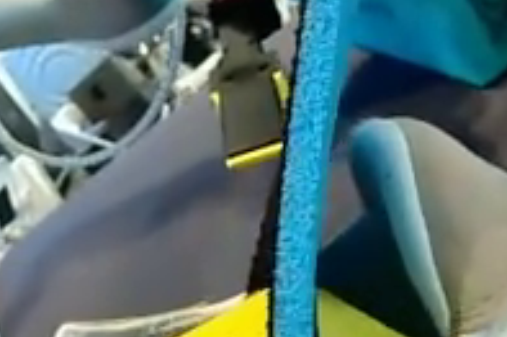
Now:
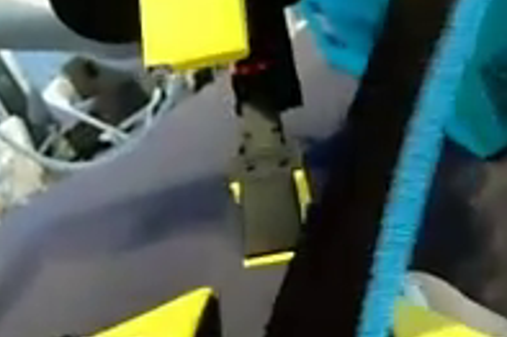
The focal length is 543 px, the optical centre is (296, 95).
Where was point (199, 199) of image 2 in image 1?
[207, 176]
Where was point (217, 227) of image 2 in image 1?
[228, 199]
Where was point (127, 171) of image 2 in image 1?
[136, 168]
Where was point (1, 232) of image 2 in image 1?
[19, 249]
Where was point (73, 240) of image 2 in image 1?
[88, 241]
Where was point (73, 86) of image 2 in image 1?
[81, 111]
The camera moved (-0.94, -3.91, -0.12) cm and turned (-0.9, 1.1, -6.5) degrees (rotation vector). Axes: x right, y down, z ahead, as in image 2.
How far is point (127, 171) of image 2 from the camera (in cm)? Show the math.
In image 1: (136, 168)
Lens distortion: too large to triangulate
Depth ≈ 72.7 cm
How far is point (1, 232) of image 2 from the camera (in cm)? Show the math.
In image 1: (19, 249)
Lens distortion: too large to triangulate
Depth ≈ 81.3 cm
